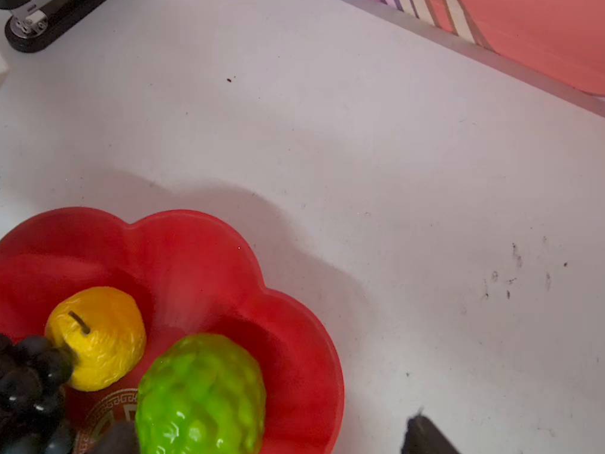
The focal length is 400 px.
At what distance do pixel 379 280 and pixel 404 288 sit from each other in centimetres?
1.8

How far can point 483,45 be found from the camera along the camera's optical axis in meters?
0.403

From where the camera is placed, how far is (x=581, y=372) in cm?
29.9

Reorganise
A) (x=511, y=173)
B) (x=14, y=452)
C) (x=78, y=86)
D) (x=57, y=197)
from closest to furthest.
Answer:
(x=14, y=452) → (x=57, y=197) → (x=78, y=86) → (x=511, y=173)

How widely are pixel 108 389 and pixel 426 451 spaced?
8.78 inches

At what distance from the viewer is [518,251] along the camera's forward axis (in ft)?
1.052

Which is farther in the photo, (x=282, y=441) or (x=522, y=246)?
(x=522, y=246)

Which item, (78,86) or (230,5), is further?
(230,5)

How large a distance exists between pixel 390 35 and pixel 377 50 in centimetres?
2.2

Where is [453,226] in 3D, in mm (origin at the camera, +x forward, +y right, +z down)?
(319, 115, -1)

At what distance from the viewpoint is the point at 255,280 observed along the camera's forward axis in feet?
0.768

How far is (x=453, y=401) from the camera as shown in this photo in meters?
0.279

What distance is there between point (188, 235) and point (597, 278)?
305 mm

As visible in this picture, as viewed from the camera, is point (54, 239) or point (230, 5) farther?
point (230, 5)

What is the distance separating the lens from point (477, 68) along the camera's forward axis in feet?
1.221

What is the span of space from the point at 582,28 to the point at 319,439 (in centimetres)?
38.0

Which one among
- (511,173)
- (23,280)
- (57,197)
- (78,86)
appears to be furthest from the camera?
(511,173)

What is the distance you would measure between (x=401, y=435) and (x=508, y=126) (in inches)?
9.88

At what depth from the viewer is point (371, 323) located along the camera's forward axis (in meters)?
0.287

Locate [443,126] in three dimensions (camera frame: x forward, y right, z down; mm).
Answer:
(347, 117, -80)

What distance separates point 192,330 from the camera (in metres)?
0.260

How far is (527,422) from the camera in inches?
11.14

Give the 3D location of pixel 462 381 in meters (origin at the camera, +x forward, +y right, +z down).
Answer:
(0.284, 0.106, 0.097)
